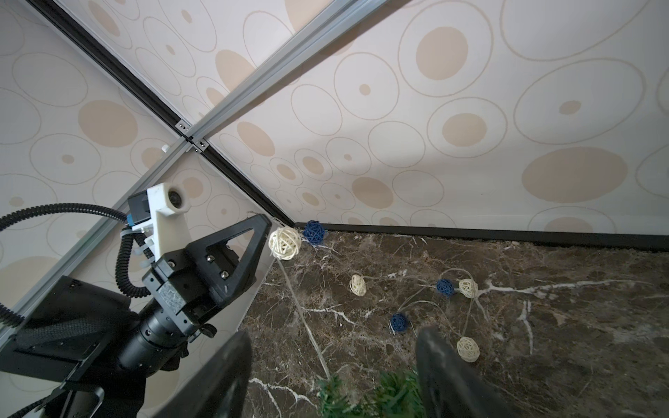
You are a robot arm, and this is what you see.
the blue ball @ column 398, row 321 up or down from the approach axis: Down.
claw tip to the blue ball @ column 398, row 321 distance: 15.6 inches.
